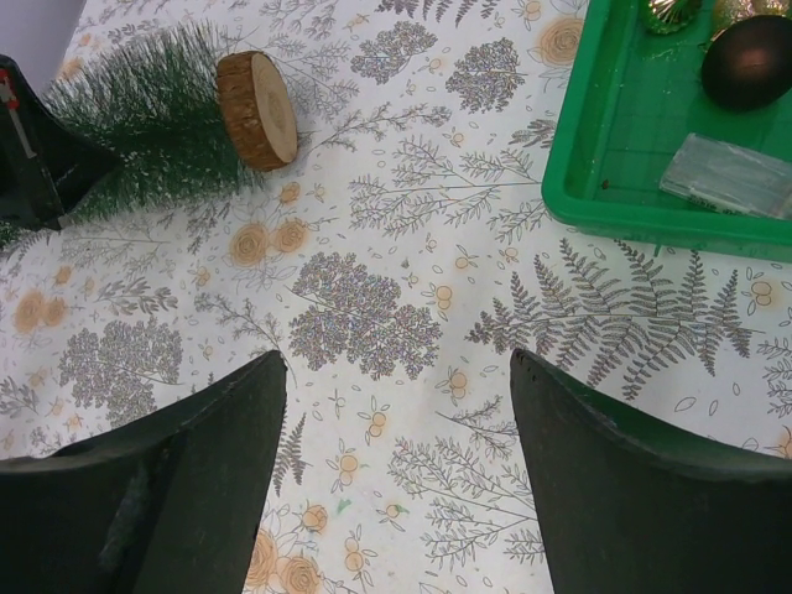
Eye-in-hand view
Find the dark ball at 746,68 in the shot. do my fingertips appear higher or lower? Lower
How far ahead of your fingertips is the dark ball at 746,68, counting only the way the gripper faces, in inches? 7.1 inches
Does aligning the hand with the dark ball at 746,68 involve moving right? Yes
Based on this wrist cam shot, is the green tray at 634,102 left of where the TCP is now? No
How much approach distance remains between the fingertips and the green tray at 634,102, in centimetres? 22.0 centimetres
